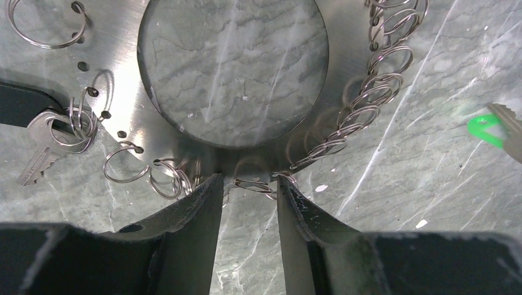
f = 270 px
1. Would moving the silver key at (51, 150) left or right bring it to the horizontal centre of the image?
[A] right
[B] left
A
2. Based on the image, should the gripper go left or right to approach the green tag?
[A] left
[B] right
B
